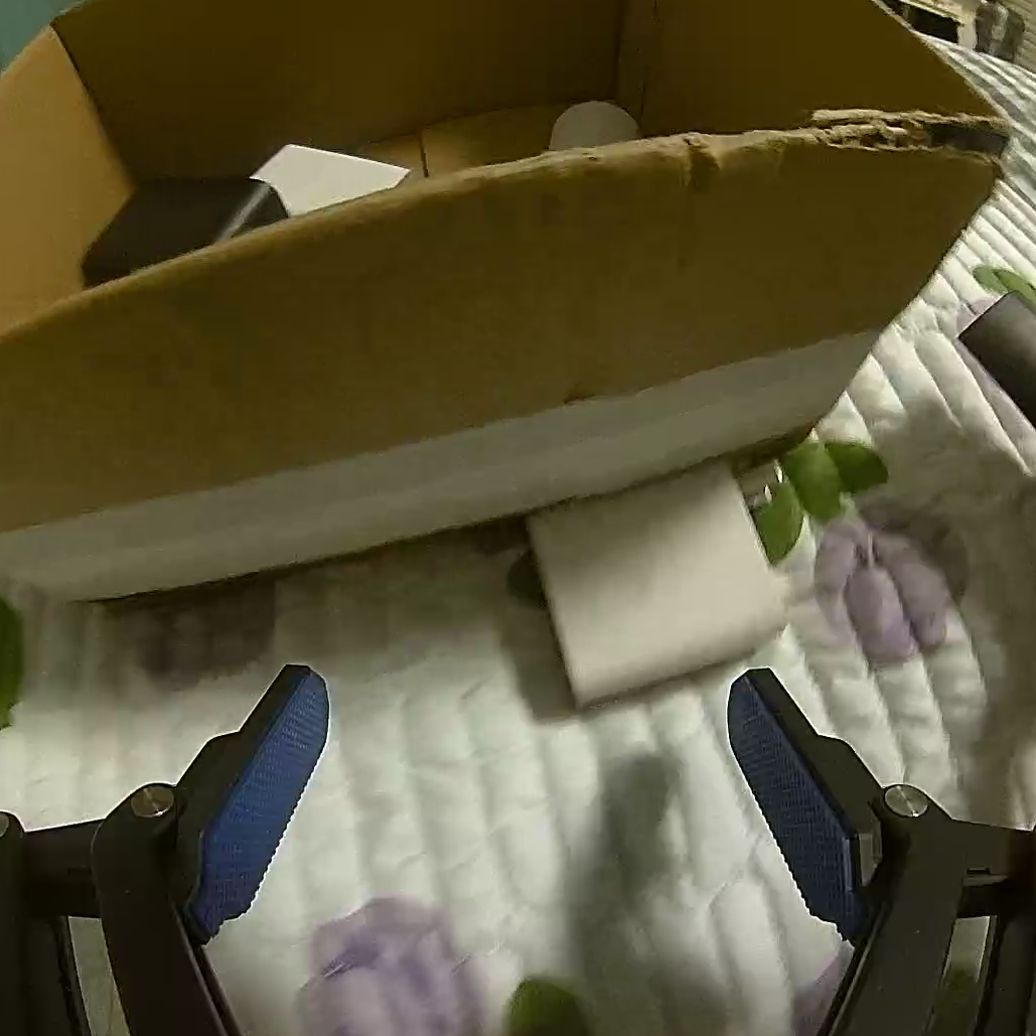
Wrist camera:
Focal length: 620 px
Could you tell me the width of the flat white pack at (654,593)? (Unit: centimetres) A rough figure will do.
5 centimetres.
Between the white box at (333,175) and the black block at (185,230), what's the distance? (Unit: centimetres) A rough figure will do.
5 centimetres.
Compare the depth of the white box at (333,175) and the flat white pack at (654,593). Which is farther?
The white box.
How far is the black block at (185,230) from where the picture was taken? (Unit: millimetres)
146 millimetres.
